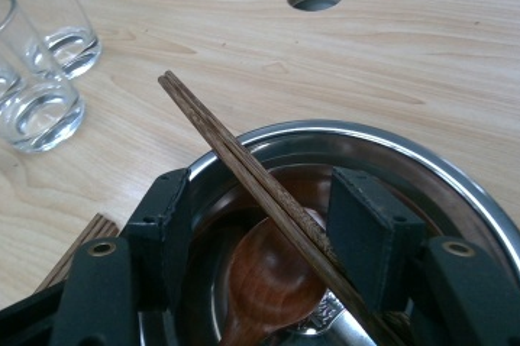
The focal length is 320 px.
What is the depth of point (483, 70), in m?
0.200
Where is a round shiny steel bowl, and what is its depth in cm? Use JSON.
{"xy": [299, 148], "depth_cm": 14.3}
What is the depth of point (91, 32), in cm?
28.6
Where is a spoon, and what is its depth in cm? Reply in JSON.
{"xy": [275, 287], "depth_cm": 12.8}
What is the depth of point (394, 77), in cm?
21.1
